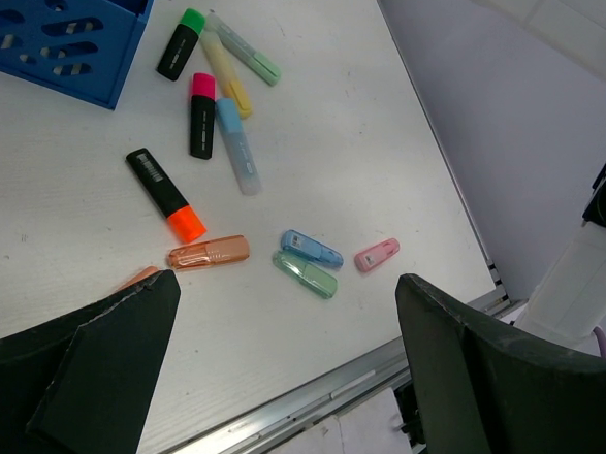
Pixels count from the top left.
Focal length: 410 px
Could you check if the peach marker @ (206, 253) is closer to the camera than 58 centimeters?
yes
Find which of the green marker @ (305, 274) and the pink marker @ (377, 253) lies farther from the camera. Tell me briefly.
The pink marker, I'd say.
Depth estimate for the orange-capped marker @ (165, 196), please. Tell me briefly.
Looks like 39.6 centimeters.
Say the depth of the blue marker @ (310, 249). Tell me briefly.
It's 47.8 centimeters away.
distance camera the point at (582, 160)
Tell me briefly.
The depth is 62.8 centimeters.
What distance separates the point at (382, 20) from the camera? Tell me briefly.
It's roughly 78.2 centimeters from the lens.
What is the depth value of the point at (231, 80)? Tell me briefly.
Depth: 49.5 centimeters.
